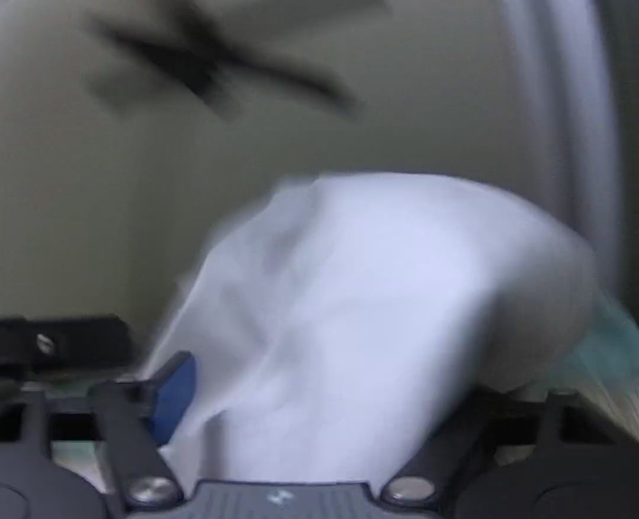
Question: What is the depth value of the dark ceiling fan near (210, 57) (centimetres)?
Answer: I'd estimate 29.6 centimetres.

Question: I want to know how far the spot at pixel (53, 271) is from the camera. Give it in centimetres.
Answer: Approximately 35.0 centimetres.

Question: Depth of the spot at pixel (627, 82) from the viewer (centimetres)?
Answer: 20.5 centimetres, roughly.

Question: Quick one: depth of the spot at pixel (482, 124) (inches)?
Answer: 13.0 inches.

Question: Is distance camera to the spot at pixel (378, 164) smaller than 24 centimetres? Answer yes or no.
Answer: No

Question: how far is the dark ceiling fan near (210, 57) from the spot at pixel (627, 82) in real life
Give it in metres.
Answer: They're about 0.286 metres apart.

